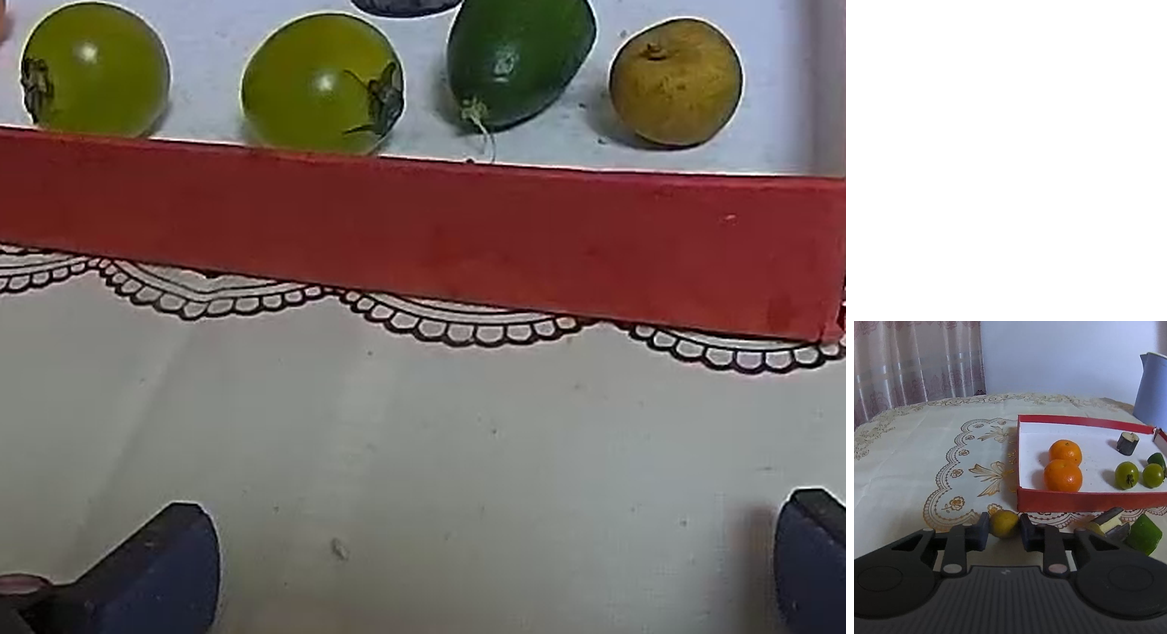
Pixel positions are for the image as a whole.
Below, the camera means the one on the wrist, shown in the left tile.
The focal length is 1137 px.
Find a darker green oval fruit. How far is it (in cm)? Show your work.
Position in the image: (516, 44)
Opposite edges: (454, 20), (571, 82)
Size in pixels = sqrt((571 - 454)^2 + (82 - 20)^2) = 132 px
True size ≈ 3.0 cm
Depth = focal length * true size / size in pixels = 1137 * 3.0 / 132 = 25.8 cm
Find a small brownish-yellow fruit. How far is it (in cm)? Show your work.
Position in the image: (675, 84)
Opposite edges: (608, 84), (743, 84)
Size in pixels = 743 - 608 = 135 px
True size ≈ 2.9 cm
Depth = focal length * true size / size in pixels = 1137 * 2.9 / 135 = 24.4 cm
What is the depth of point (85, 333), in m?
0.206
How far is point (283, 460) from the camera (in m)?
0.179
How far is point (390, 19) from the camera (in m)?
0.305
